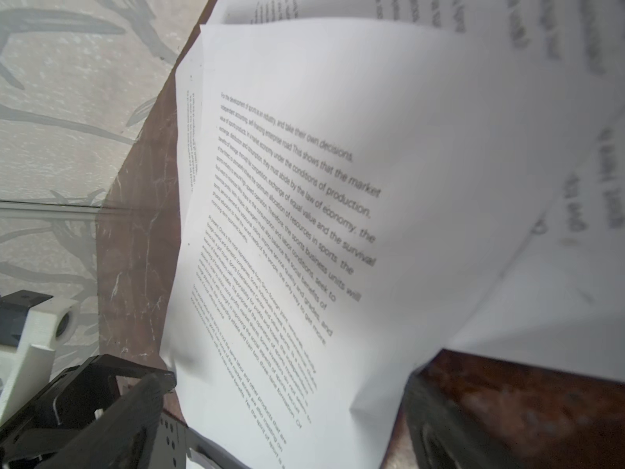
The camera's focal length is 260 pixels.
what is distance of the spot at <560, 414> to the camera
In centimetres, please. 7.8 centimetres
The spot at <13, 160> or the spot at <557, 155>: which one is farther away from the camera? the spot at <13, 160>
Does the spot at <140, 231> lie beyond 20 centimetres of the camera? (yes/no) yes
